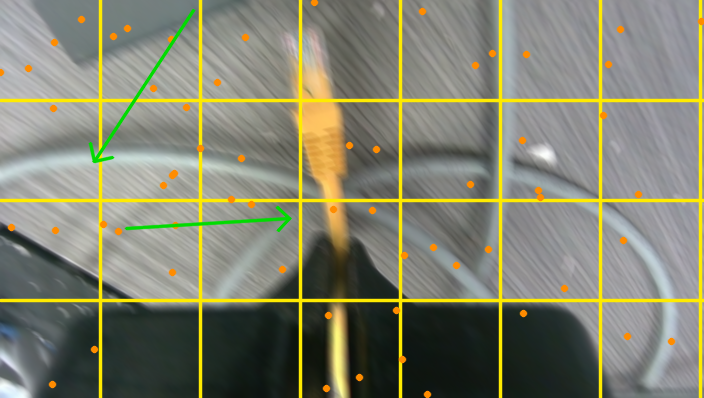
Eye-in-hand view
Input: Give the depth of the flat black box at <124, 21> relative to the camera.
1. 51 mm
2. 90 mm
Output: 2
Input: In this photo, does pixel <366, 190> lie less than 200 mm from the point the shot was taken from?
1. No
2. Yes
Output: 2
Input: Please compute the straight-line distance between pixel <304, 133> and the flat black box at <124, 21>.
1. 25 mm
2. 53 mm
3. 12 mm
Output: 2
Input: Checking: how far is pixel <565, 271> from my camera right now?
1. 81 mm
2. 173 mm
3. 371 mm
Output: 2
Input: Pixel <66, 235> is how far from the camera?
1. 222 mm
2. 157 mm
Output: 2
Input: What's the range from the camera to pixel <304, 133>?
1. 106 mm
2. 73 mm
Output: 1
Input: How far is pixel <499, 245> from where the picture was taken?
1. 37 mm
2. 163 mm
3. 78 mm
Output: 2
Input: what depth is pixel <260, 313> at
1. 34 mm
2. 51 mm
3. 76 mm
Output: 1
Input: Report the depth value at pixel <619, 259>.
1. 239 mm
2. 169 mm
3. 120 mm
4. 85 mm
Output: 2
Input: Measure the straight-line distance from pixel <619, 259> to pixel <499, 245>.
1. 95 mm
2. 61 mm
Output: 2
